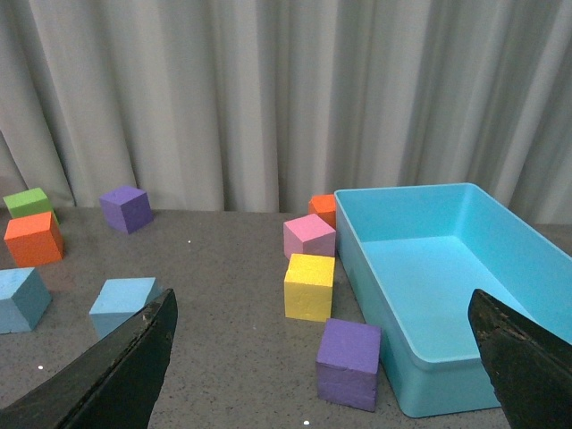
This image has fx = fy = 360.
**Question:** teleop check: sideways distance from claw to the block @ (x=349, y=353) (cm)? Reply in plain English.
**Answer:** From here, 5.2 cm to the right.

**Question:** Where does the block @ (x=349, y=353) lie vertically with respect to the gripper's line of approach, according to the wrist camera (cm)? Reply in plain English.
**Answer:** 21.7 cm down.

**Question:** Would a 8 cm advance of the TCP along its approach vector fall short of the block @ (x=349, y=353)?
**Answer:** yes

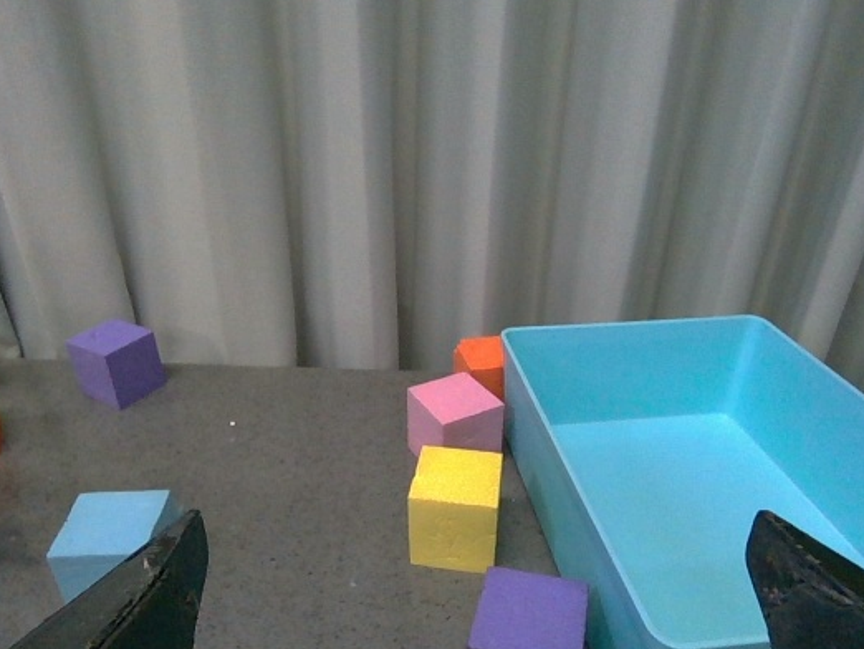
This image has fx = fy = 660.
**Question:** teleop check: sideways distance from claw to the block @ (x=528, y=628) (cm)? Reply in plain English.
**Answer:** From here, 5.4 cm to the right.

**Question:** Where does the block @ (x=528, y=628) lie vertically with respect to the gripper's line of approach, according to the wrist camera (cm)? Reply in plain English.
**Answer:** 21.6 cm down.

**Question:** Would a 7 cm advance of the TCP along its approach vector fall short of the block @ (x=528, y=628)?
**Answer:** yes

